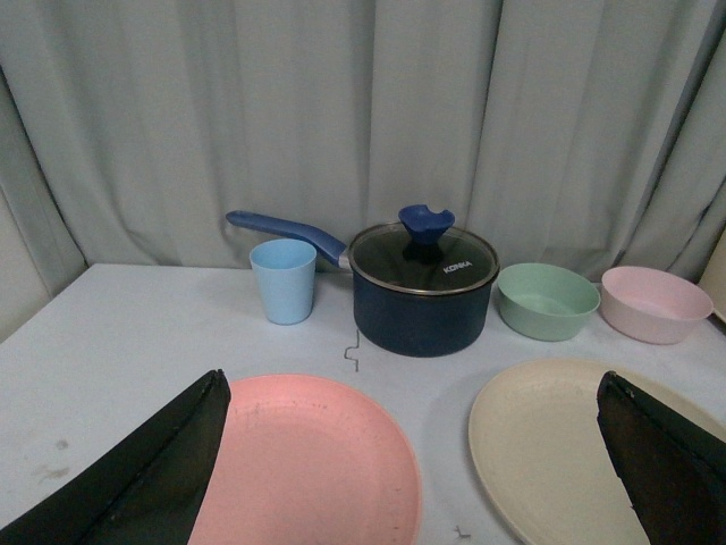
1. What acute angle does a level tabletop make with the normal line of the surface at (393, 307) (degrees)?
7 degrees
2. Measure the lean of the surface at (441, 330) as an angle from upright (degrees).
5 degrees
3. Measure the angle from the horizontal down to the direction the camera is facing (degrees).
31 degrees
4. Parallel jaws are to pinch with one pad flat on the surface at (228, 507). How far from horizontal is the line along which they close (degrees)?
88 degrees
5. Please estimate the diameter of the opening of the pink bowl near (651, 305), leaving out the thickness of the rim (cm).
12 centimetres
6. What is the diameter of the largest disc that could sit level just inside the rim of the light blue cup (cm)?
7 centimetres
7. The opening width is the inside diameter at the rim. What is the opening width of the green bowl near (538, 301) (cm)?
11 centimetres
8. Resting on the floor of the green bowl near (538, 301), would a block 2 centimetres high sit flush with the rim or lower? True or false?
true
